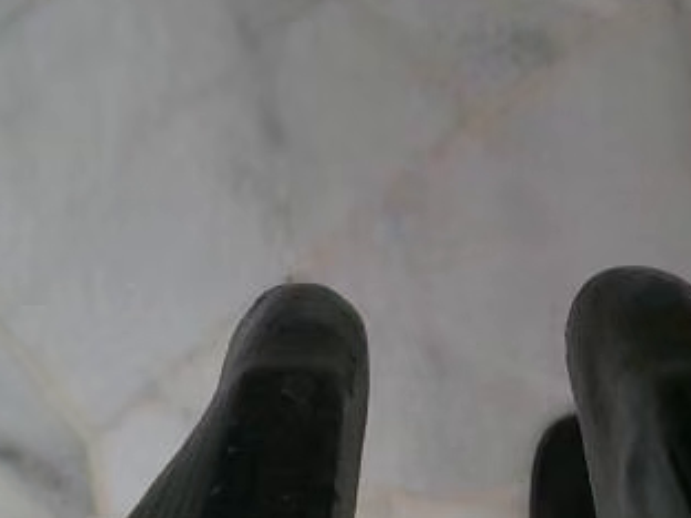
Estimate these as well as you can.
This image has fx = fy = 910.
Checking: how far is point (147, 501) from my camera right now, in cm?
About 7.2 centimetres
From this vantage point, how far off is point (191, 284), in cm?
About 68.8 centimetres
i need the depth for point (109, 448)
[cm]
About 67.7 centimetres
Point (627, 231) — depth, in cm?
About 65.1 centimetres
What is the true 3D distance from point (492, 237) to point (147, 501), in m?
About 0.605 metres
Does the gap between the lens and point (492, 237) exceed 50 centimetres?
Yes
